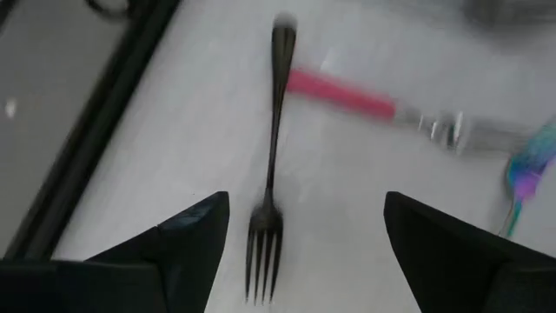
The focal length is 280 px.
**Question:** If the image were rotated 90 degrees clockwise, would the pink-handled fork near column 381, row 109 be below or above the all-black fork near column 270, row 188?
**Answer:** Below.

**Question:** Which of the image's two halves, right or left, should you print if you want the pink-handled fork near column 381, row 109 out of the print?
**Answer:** Left.

